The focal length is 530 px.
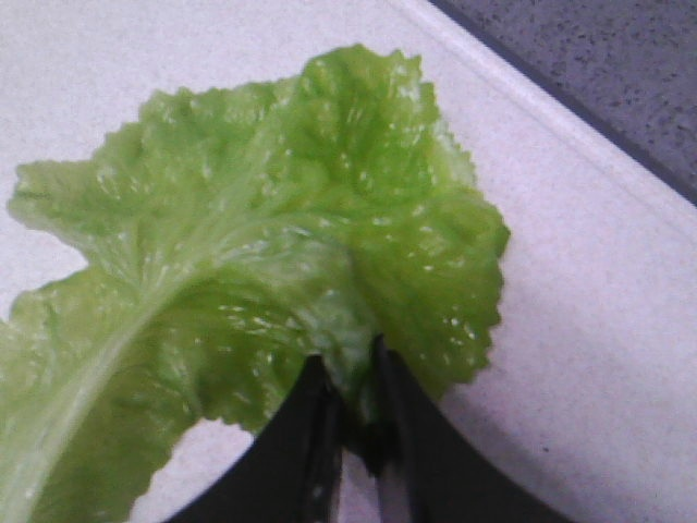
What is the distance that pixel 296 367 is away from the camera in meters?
0.119

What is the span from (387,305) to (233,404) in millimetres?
41

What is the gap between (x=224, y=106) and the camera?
0.148m

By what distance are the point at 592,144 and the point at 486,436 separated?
94mm

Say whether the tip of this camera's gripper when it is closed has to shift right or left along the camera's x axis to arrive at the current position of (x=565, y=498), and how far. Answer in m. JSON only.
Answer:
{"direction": "right", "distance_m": 0.051}

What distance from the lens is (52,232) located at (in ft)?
0.434

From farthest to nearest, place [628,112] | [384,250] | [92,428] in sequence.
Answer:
[628,112]
[384,250]
[92,428]

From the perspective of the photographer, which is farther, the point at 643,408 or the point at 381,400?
the point at 643,408

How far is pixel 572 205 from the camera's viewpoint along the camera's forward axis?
159 mm

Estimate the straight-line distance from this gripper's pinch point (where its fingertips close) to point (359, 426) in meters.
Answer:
0.019

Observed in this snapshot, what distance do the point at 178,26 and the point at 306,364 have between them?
11.9 centimetres

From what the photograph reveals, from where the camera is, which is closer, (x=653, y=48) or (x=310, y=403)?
(x=310, y=403)

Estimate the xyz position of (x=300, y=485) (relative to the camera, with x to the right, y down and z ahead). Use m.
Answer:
(-0.006, 0.030, 0.068)

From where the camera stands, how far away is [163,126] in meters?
0.143

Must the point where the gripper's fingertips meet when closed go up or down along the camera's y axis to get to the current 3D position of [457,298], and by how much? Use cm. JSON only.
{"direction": "up", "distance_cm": 2.0}

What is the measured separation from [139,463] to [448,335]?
0.076 m

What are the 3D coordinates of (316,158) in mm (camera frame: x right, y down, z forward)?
(-8, -23, 139)

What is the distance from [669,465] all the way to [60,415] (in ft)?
0.474

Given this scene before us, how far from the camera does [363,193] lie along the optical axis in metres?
0.143

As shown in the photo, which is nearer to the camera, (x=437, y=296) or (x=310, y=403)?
(x=310, y=403)

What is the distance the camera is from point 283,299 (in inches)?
4.70

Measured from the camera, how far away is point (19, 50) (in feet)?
0.529

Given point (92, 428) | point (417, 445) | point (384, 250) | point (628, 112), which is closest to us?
point (417, 445)

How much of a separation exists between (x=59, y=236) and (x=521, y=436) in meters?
0.125

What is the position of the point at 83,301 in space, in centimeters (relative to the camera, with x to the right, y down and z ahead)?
(-6.0, 1.2, 12.4)

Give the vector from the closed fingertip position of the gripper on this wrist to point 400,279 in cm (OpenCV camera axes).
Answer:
(1.0, -2.4, 1.5)

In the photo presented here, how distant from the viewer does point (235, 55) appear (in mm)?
166
